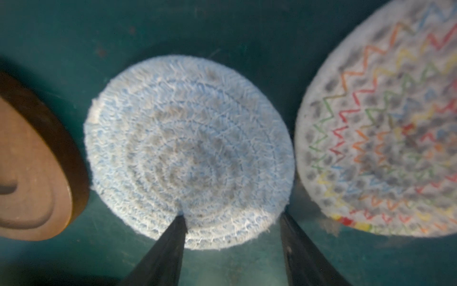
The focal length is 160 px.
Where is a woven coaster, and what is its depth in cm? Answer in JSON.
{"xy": [188, 141], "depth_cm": 7.3}
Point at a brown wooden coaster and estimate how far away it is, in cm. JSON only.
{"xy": [43, 173], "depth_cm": 8.5}
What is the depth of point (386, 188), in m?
0.073
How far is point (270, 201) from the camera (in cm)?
8.1
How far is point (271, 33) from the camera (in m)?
0.061
